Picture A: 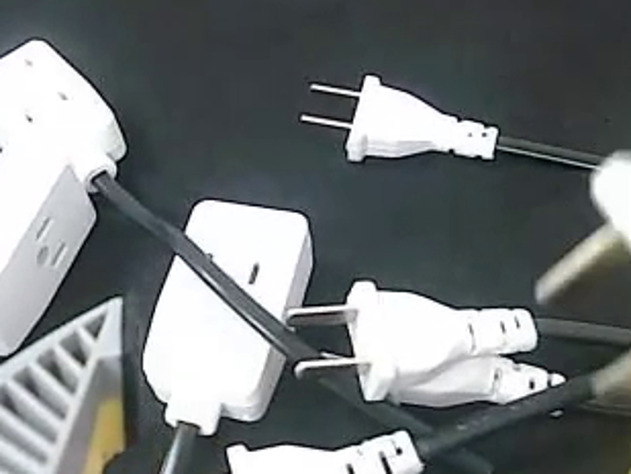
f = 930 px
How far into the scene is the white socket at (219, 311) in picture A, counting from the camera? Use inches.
8.6 inches
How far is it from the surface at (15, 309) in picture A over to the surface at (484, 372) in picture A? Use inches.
4.5 inches
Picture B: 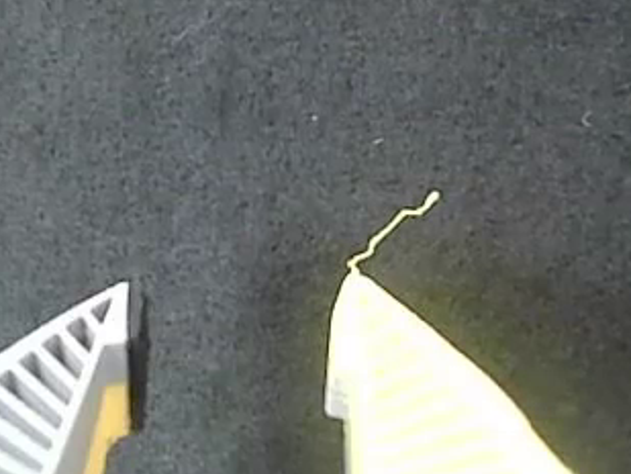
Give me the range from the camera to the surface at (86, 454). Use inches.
4.0 inches
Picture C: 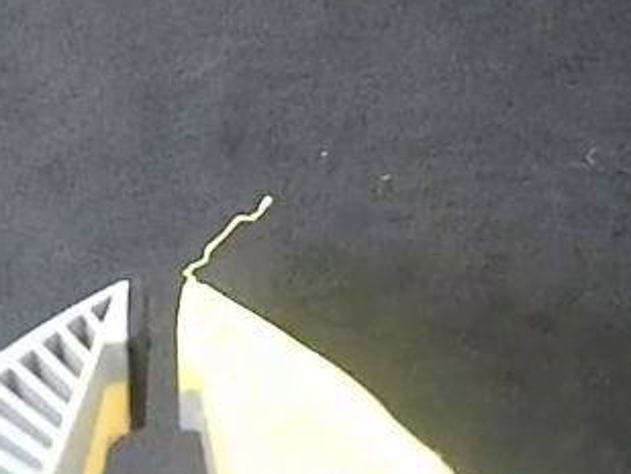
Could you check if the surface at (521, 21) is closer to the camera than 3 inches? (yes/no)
No
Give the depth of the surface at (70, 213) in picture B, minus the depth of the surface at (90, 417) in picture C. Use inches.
1.9 inches
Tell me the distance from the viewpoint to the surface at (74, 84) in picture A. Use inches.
10.4 inches
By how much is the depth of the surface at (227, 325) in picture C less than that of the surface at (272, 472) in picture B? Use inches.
1.0 inches
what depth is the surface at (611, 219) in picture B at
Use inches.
5.7 inches
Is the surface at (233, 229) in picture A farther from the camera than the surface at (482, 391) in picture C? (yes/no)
Yes
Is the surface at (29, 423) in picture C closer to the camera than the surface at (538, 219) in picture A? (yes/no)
Yes
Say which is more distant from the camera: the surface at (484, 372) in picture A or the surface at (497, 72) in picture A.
The surface at (497, 72) in picture A
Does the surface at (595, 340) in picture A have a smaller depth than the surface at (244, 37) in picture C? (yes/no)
No
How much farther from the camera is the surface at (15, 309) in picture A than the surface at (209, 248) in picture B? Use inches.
3.1 inches
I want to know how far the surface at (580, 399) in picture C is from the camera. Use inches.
5.7 inches
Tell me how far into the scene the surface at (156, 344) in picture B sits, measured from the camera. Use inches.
5.9 inches
